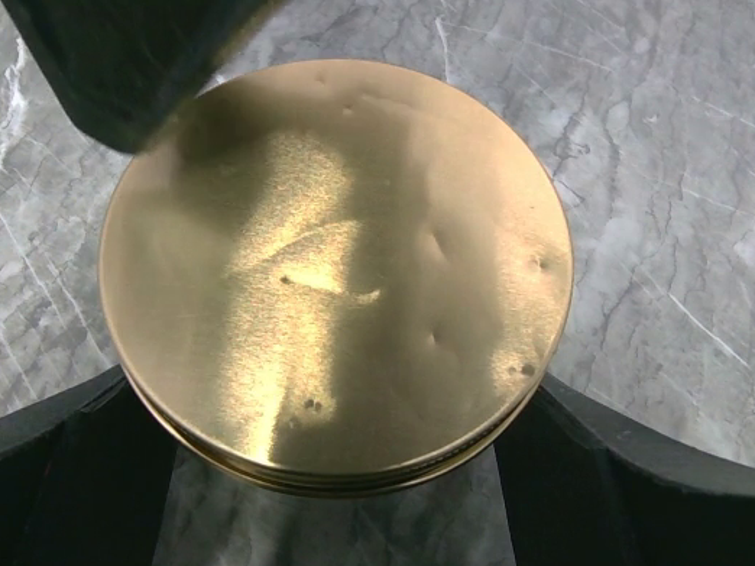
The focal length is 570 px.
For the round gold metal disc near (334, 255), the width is 78 millimetres.
